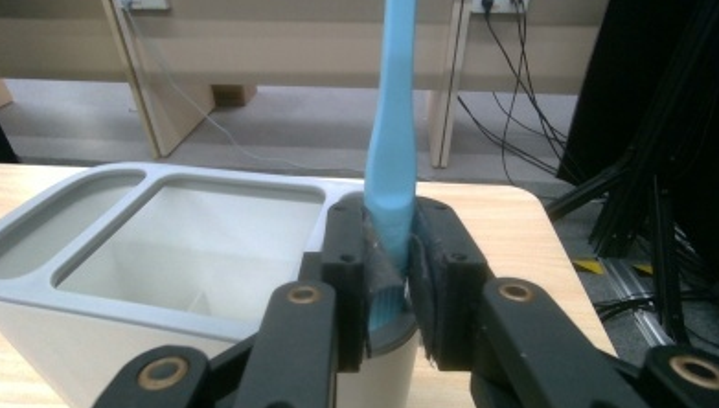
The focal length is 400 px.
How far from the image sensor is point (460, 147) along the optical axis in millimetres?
1819

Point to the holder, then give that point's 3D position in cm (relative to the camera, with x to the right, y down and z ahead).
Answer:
[146,181], at (-8.8, -0.9, 16.2)

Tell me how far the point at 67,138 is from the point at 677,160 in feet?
7.72

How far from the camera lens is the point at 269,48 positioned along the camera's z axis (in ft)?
4.63

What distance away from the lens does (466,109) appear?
2.02m

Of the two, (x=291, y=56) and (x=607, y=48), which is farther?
(x=291, y=56)

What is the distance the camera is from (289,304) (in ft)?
0.22

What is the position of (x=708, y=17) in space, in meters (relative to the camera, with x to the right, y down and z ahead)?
(0.736, -0.394, 0.857)

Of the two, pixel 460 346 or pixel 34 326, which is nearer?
pixel 460 346

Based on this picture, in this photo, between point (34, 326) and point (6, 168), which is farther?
point (6, 168)

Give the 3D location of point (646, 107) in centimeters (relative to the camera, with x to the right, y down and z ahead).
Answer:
(79.6, -26.8, 112.0)

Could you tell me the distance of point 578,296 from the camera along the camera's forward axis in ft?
0.86

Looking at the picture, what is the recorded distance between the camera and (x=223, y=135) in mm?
1881

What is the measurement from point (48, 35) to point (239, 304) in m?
1.75

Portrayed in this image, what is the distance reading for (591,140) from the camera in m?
1.24

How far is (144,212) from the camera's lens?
158 millimetres

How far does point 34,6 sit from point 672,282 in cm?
214.9

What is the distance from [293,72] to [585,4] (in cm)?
99.4
